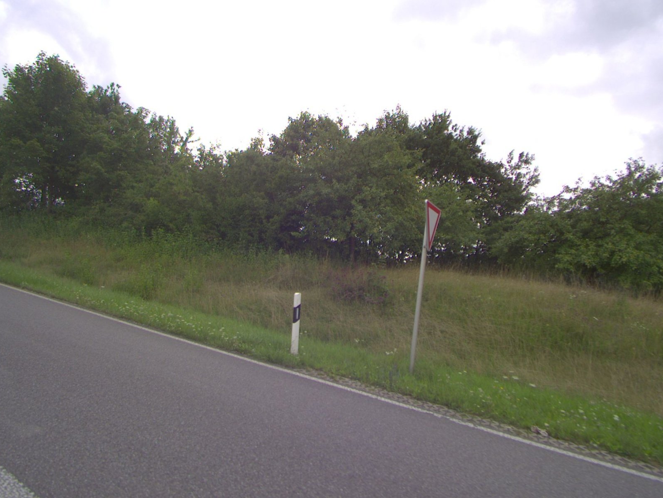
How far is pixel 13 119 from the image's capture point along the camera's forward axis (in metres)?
21.7

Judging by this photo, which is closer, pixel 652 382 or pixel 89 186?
pixel 652 382

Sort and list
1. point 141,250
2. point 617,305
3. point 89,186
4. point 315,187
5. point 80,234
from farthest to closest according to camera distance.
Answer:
point 89,186 → point 80,234 → point 141,250 → point 315,187 → point 617,305

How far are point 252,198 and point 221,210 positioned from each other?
10.2 ft

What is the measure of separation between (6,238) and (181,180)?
9.94 meters

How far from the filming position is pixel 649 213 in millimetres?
17680

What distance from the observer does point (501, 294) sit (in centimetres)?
1265

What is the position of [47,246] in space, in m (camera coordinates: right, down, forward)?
(-13.48, -0.13, 18.81)

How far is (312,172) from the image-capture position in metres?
16.9

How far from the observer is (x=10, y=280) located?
10334mm

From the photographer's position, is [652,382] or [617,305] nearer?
[652,382]

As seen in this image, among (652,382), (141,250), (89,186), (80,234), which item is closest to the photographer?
(652,382)

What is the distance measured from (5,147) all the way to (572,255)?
89.9ft

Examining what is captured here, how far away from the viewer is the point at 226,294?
41.2 ft

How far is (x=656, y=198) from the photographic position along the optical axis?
1753 centimetres

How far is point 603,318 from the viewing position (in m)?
11.4

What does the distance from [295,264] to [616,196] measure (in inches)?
565

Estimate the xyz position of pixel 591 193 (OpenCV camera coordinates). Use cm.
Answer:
(1253, -258, 2042)

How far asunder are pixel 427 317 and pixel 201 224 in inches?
435

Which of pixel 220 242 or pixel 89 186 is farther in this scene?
pixel 89 186

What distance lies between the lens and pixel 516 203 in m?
32.6

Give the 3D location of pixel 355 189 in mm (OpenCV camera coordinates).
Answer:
(954, -2287, 16679)

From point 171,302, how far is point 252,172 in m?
7.29
